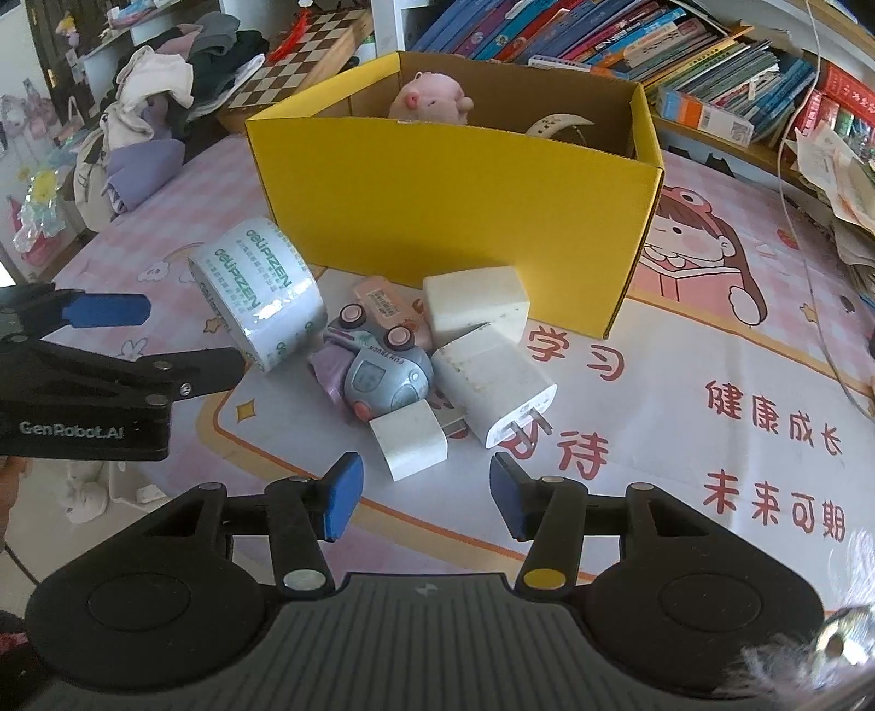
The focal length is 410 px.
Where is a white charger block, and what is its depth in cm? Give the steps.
Pixel: (411, 440)
Opposite edges: (398, 410), (424, 468)
Apparent span = √((424 − 398)² + (468 − 410)²) = 64 px
True span ≈ 2.9 cm
Depth = focal length × true span / apparent span = 410 × 2.9 / 64 = 18.6 cm
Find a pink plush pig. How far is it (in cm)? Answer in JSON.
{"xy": [432, 97], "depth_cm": 27.7}
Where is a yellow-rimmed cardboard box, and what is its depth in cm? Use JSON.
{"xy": [369, 193], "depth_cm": 22.0}
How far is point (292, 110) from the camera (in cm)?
23.4
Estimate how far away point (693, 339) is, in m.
0.235
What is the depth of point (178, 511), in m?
0.071
